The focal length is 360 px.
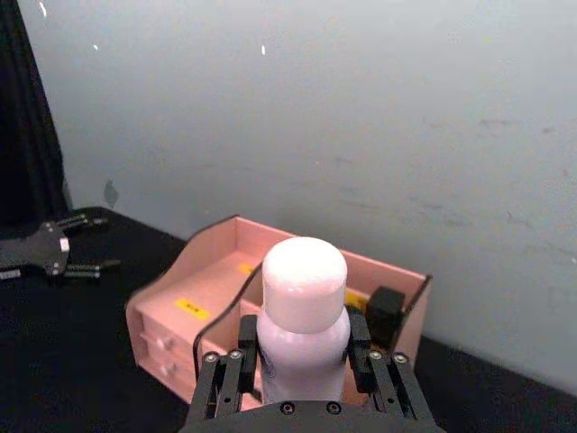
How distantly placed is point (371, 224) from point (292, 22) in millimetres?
290

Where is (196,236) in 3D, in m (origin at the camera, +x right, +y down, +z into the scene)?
(-0.115, 0.026, 0.455)

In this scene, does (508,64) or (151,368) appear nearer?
(508,64)

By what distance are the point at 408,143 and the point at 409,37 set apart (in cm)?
11.8

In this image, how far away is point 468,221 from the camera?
420 mm

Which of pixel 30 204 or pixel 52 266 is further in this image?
pixel 30 204

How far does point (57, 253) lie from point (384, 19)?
18.34 inches

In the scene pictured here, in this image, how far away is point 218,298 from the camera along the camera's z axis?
42.0 cm

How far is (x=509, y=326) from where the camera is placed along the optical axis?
1.406 feet

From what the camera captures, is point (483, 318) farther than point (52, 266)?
Yes

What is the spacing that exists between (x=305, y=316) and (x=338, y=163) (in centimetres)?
38.6

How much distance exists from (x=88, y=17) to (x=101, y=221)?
489 mm

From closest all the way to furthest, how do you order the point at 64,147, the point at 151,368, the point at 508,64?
the point at 508,64
the point at 151,368
the point at 64,147

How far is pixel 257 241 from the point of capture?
49.9cm

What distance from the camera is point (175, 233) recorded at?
2.513 feet

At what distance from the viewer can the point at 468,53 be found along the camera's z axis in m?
0.367

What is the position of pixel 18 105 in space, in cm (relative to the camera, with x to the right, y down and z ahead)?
(-65.4, -27.1, 85.9)

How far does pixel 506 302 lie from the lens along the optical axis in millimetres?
423

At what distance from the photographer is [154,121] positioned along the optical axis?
690mm

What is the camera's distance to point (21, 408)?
0.374 metres

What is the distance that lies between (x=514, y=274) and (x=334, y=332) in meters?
0.367

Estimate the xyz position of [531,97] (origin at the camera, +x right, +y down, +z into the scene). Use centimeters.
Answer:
(24.4, -11.8, 34.9)

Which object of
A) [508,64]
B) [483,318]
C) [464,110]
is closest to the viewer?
[508,64]
